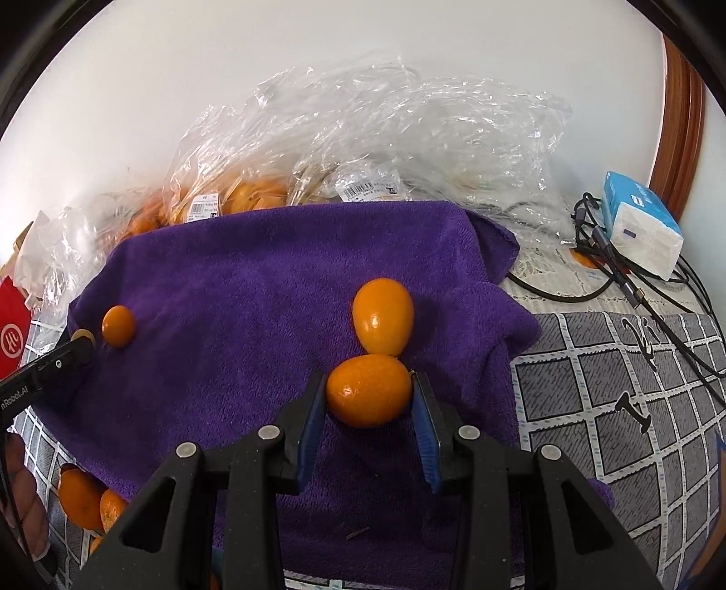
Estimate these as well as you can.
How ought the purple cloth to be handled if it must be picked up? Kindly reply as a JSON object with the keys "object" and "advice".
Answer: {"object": "purple cloth", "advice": "Remove the items resting on it first, then pinch a loose edge or fold and lift it gently."}
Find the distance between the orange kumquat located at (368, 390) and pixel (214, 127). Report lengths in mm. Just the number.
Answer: 312
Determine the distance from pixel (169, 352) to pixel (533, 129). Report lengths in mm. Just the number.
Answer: 336
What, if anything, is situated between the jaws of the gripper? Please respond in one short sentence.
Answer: An oval orange fruit is situated between the jaws of the gripper.
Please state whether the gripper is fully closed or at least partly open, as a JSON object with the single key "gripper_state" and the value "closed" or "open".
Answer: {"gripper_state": "open"}
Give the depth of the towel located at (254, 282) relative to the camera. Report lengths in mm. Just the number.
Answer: 188
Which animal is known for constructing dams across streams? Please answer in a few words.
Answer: The beaver
